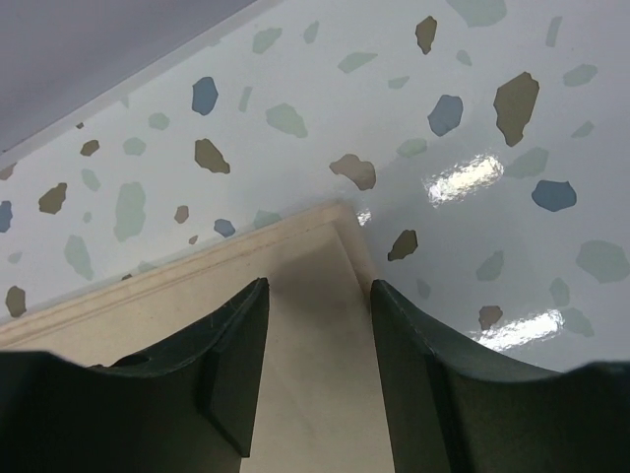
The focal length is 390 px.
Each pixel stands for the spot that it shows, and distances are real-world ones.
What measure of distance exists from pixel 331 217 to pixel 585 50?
113 millimetres

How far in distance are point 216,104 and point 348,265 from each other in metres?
0.09

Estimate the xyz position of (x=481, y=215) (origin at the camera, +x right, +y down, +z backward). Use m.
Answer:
(0.063, -0.011, -0.153)

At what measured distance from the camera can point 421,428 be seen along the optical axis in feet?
0.25

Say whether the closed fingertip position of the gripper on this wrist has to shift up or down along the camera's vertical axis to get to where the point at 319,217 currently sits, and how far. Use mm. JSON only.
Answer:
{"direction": "up", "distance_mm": 28}

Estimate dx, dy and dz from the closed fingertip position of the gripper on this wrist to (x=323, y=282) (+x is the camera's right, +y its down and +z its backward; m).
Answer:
(0.002, -0.001, -0.016)

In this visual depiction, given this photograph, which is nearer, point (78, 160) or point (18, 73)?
point (18, 73)

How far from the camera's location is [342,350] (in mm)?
167

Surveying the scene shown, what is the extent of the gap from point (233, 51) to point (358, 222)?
0.09 meters

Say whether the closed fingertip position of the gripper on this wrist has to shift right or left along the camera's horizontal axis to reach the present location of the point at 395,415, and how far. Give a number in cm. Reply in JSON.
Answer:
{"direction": "right", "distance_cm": 2.1}

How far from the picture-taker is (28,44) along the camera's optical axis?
14.4 centimetres

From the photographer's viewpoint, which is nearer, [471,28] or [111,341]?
[471,28]

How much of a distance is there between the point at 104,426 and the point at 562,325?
162 mm

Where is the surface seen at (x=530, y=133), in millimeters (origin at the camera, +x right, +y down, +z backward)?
(79, -42, -147)

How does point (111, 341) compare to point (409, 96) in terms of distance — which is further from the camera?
point (111, 341)

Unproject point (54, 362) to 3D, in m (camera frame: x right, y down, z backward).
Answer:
(-0.026, 0.012, -0.037)

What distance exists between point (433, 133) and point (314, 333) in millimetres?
96

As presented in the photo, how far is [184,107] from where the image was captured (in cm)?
16.7

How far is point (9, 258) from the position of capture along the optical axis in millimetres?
189

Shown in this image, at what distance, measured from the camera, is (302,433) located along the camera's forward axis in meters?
0.17

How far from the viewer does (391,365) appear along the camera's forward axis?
0.11m

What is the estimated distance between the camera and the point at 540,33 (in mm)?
143

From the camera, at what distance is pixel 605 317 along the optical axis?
0.15 meters

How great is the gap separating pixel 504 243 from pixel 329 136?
8.2 centimetres

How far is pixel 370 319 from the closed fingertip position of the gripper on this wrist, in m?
0.03
